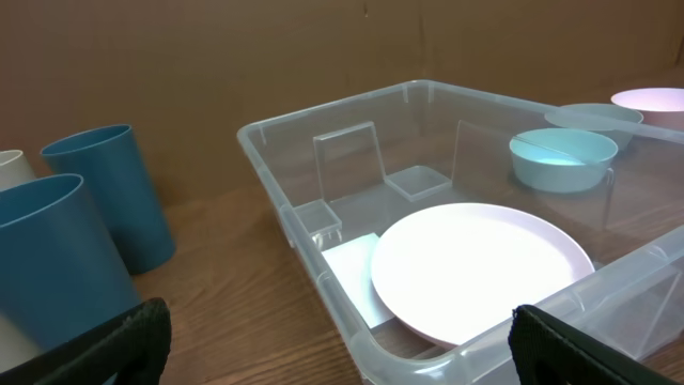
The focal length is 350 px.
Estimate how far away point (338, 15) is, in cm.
53.8
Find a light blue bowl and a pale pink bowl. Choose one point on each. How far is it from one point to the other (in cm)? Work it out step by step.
Light blue bowl: at (563, 156), depth ≈ 32.4 cm
Pale pink bowl: at (658, 102), depth ≈ 55.7 cm
Difference across the image ≈ 32.5 cm
Depth difference = 55.7 − 32.4 = 23.3 cm
Total distance = √(difference across the image² + depth difference²) = √(32.5² + 23.3²) = 40.0 cm
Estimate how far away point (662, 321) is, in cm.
21.5
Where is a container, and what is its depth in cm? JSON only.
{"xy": [392, 151], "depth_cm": 50.7}
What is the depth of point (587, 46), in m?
0.722
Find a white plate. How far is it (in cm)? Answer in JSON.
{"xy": [473, 260], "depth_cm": 32.6}
